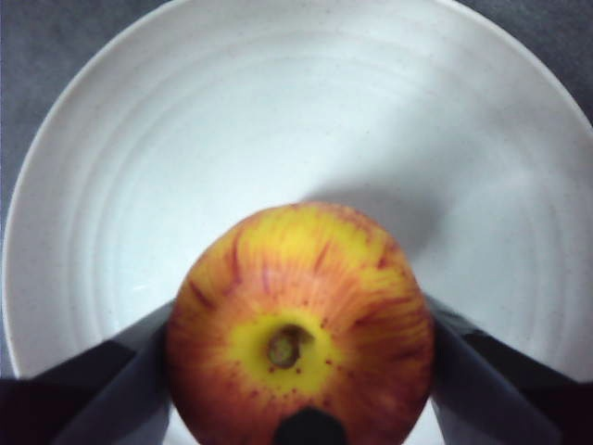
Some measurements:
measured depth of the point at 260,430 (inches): 3.4
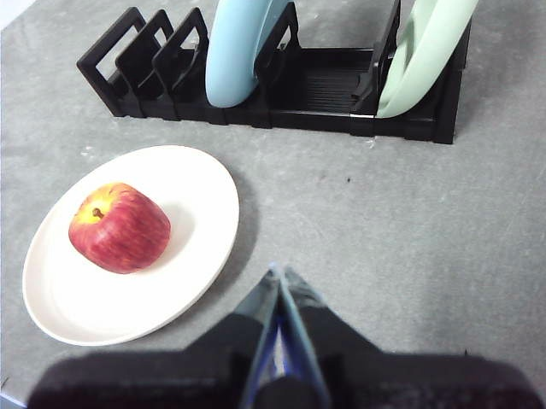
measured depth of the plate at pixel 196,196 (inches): 14.5
